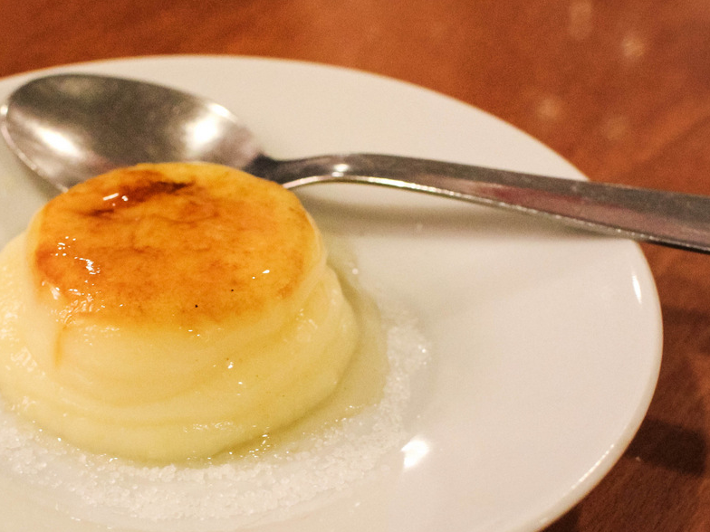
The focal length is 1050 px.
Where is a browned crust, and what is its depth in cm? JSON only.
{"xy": [173, 244], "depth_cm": 17.9}
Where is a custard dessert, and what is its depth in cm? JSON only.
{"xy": [162, 313], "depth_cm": 16.9}
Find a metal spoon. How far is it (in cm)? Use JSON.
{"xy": [209, 133], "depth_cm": 21.6}
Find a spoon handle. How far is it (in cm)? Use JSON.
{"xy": [609, 206], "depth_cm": 18.3}
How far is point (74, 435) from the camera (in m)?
0.17
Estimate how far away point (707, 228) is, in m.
0.18
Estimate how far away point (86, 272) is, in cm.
17.4
